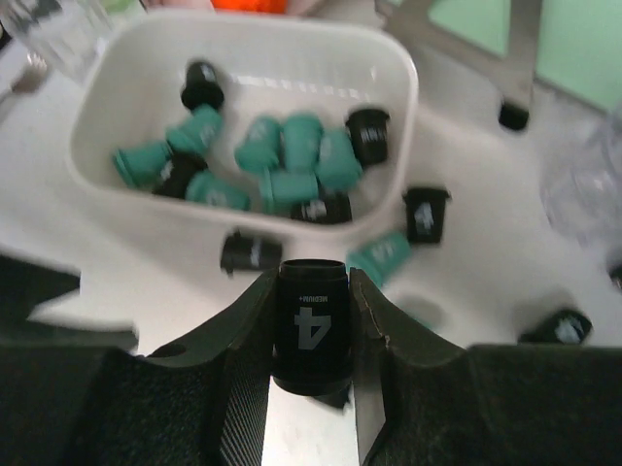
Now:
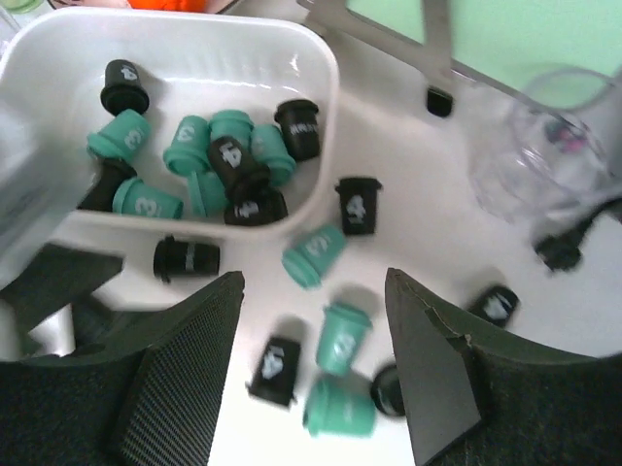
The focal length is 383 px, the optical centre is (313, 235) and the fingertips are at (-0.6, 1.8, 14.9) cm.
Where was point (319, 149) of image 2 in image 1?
[387, 156]
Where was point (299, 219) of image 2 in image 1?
[365, 224]
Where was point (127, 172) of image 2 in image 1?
[201, 165]
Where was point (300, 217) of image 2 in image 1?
[366, 222]
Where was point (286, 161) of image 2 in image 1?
[353, 166]
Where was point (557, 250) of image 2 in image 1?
out of view
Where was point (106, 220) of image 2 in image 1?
[178, 209]
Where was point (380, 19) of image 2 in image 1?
[462, 30]
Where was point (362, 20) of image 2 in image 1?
[443, 30]
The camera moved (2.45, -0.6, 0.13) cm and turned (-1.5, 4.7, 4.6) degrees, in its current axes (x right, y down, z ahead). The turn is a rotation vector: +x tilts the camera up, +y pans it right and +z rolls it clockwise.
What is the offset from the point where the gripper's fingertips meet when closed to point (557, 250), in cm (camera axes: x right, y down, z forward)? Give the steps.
In image 1: out of view, so can't triangulate
Depth by eye ≈ 27.4 cm
Right of the camera = (x − centre x) × depth ÷ focal length = (557 − 313) × 27.4 ÷ 383 = 17.5 cm
Down from the camera = (y − centre y) × depth ÷ focal length = (250 − 235) × 27.4 ÷ 383 = 1.1 cm
Offset = (right, down, depth) − fingertips = (17.5, 1.1, 27.4) − (-0.6, 1.8, 14.9) = (18.1, -0.7, 12.5) cm
If I closed now, would that point be between the fingertips? no
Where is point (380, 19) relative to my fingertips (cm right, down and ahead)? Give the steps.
In image 1: (462, 30)
Lens distortion: small
Corrected for the turn = (462, 30) rotated by (1.5, -4.7, -4.6) degrees = (412, 13)
Parallax in x = 412 − 380 = 32 px
Pixels from centre = 412 − 313 = 99 px
Depth = (focal length × move right − pixels from centre × move ahead) ÷ parallax = (383 × 2.45 − 99 × 0.13) ÷ 32 = (938.35 − 12.87) ÷ 32 = 925.48 ÷ 32 = 28.9 cm
Right of the camera ≈ 5.1 cm
Down from the camera ≈ -16.5 cm
Offset = (right, down, depth) − fingertips = (5.1, -16.5, 28.9) − (-0.6, 1.8, 14.9) = (5.7, -18.3, 14.0) cm
If I closed now, would that point be between the fingertips? no
